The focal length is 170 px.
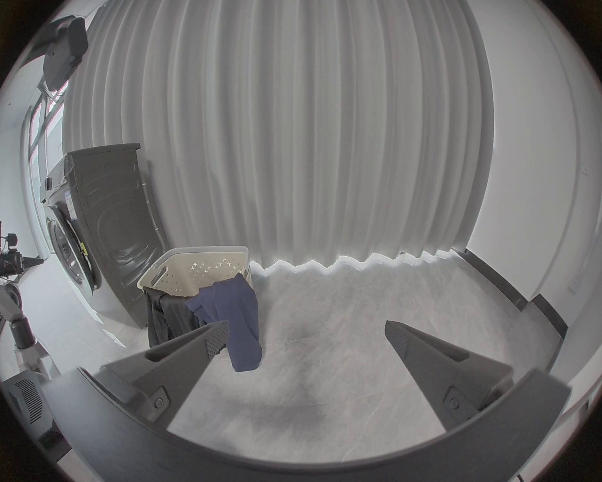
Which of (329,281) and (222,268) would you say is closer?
(222,268)

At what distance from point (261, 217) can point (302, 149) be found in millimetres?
412

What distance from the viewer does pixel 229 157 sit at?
76.3cm

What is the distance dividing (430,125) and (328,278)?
1.130m

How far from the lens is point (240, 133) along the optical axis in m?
0.739

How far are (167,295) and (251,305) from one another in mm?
277

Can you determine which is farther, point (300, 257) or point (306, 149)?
point (300, 257)

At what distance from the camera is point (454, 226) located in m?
1.024

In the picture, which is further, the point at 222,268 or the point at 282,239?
the point at 282,239

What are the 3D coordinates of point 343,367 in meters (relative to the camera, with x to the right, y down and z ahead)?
(0.162, 0.479, 0.531)

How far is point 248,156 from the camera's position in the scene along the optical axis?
77.7 cm

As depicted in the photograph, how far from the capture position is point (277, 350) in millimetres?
600

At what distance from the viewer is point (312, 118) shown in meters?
0.695

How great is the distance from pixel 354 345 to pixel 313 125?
101.8 centimetres

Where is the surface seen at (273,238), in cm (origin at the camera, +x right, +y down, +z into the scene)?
(-16.1, -1.3, 98.2)

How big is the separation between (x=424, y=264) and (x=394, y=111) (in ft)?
3.451

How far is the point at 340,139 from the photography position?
0.711m

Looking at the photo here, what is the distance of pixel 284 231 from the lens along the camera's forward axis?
97.6cm

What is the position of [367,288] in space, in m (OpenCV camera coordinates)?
(0.388, 0.275, 0.914)

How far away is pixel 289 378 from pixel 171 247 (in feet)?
3.426

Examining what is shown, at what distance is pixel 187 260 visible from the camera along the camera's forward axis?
642mm
